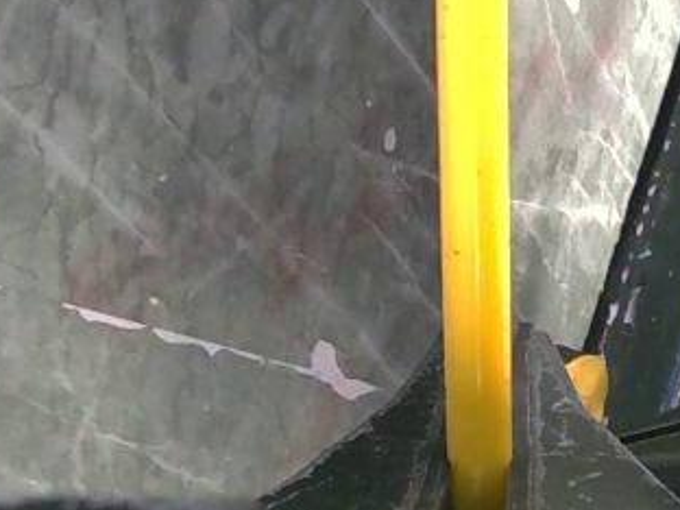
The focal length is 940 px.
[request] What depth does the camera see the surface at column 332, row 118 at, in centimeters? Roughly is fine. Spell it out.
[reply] Thirty-two centimetres.
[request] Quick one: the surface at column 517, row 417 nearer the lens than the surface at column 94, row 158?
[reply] Yep.
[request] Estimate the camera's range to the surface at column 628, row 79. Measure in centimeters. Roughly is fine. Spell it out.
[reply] Forty centimetres.
